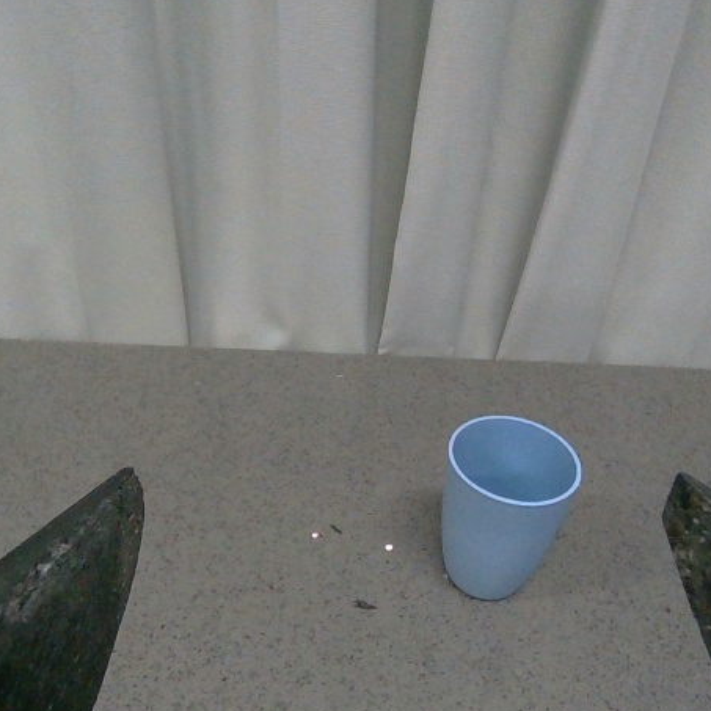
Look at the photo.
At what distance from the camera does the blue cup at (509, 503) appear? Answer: Approx. 33.7 cm.
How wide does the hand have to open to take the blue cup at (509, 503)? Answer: Approx. 7.0 cm.
